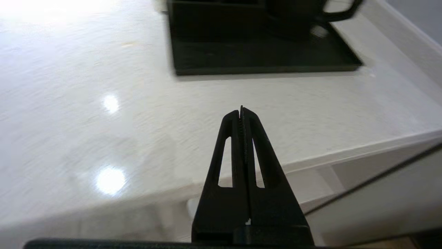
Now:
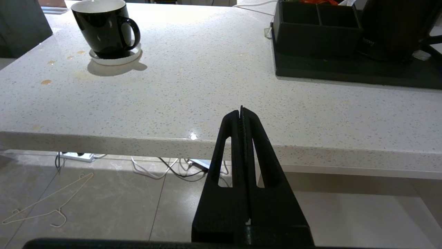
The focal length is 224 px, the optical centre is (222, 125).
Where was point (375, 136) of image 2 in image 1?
[279, 143]
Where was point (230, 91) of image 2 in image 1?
[115, 113]
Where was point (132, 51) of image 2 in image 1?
out of view
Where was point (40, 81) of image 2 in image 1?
out of view
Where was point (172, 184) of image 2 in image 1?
hidden
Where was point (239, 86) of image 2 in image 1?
[127, 102]
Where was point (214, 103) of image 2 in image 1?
[93, 139]
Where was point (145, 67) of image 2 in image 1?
out of view
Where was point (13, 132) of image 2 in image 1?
out of view
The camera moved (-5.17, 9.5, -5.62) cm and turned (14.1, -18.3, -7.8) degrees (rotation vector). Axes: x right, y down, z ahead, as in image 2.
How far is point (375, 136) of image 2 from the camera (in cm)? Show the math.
Match in image 1: (279, 143)
Lens distortion: small
With the camera's turn undone = (279, 143) rotated by (-14.1, 18.3, 7.8) degrees = (364, 224)
Parallax in y = 224 - 136 = 88 px
Pixels from centre = 224 - 125 = 99 px
Depth = (focal length × move down - pixels from centre × move ahead) / parallax = (224 × 9.5 - 99 × (-5.62)) / 88 = (2128 - (-556.38)) / 88 = 2684.38 / 88 = 30.5 cm
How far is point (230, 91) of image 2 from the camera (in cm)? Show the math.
Match in image 1: (115, 113)
Lens distortion: small
With the camera's turn undone = (115, 113) rotated by (-14.1, 18.3, 7.8) degrees = (192, 159)
Parallax in y = 159 - 91 = 68 px
Pixels from centre = 159 - 125 = 34 px
Depth = (focal length × move down - pixels from centre × move ahead) / parallax = (224 × 9.5 - 34 × (-5.62)) / 68 = (2128 - (-191.08)) / 68 = 2319.08 / 68 = 34.1 cm
